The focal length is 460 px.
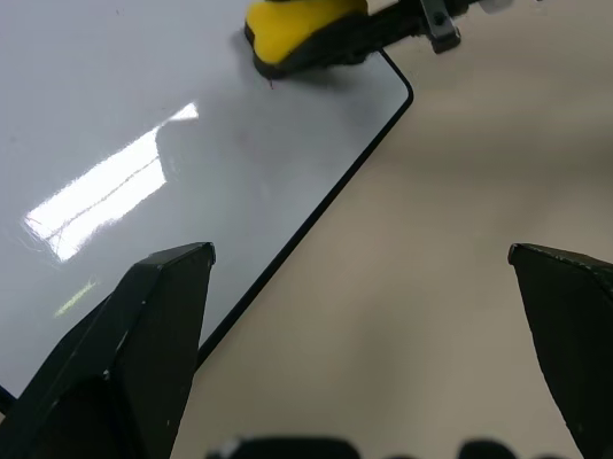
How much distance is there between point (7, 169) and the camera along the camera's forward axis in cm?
15.6

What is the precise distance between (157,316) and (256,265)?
125 millimetres

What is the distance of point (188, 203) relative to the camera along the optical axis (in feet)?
0.620

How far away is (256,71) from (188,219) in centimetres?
9.1

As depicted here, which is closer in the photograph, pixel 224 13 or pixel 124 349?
pixel 124 349

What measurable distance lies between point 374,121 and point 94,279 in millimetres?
177

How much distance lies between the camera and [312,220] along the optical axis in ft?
0.724

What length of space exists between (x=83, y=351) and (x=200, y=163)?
0.143 metres

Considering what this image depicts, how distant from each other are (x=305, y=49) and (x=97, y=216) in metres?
0.121

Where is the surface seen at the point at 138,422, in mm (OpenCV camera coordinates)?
(-24, 27, 65)

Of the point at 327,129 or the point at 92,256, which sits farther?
the point at 327,129

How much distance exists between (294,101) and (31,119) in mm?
121

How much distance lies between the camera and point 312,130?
23.9 cm

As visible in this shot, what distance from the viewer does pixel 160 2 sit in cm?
21.2

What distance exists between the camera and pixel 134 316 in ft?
0.218

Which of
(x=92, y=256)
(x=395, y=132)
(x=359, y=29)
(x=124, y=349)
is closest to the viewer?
(x=124, y=349)

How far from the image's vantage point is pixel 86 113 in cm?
17.7

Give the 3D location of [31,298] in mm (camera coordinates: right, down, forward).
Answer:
(-88, 22, 149)

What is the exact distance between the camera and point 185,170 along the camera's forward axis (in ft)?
0.632

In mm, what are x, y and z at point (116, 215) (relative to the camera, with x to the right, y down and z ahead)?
(-71, -5, 171)

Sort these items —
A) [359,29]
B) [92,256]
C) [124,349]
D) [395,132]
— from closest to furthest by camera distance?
[124,349], [92,256], [359,29], [395,132]

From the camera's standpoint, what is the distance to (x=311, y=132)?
9.36 inches

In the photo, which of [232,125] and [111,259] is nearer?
[111,259]
